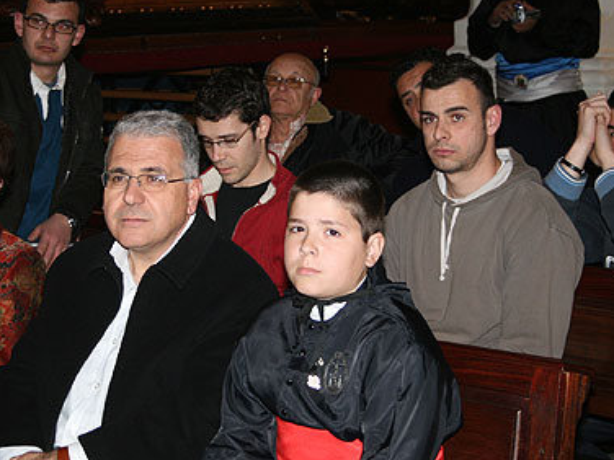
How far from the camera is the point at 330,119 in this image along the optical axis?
5725mm

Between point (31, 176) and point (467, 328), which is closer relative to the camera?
point (467, 328)

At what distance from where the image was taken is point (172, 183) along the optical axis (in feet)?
11.2

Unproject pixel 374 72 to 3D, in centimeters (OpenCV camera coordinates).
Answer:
(54, -126, 1021)

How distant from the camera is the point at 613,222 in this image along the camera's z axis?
4108 millimetres

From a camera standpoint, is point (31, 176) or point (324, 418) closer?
point (324, 418)

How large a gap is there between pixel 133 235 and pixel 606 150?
1733 millimetres

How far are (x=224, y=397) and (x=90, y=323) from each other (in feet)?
1.76

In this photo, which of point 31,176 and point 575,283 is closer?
point 575,283

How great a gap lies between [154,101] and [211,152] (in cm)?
528

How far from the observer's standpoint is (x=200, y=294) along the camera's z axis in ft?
11.0

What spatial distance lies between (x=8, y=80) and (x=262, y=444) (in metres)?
2.34

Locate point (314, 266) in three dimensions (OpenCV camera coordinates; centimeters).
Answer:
(2, 9, 297)

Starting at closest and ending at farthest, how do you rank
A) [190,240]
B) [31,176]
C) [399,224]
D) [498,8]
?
[190,240] < [399,224] < [31,176] < [498,8]

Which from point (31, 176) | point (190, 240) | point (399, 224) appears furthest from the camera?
point (31, 176)

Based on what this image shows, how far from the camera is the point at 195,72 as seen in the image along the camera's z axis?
9563 millimetres

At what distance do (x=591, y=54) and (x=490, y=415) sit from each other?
14.6 ft

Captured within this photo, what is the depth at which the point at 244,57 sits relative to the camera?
8.91 metres

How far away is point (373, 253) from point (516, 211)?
864mm

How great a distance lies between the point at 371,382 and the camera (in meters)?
2.87

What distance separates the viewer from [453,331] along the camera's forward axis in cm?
384

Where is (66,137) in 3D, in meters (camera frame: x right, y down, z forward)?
(-0.95, -0.36, 5.01)

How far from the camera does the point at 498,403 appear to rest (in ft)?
10.2
